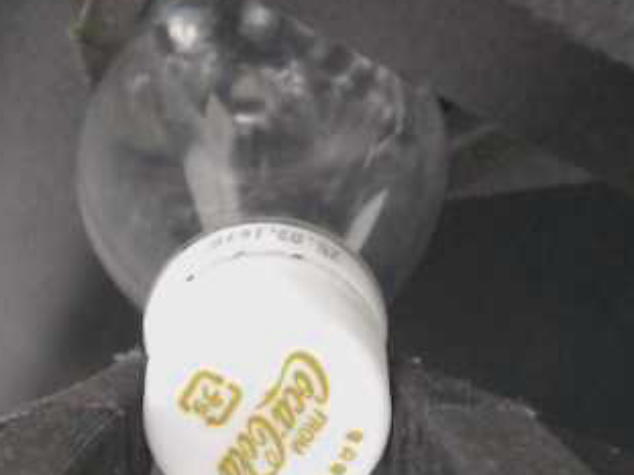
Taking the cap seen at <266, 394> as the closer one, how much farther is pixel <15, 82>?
7.5 inches
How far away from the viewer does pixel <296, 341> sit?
5.9 inches
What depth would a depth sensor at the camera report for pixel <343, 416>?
6.0 inches
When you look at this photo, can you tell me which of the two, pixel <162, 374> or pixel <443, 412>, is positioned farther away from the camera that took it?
Pixel <162, 374>
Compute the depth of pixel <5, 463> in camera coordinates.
4.3 inches
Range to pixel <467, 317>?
14.6 inches
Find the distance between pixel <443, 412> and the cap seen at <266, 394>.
1.2 inches
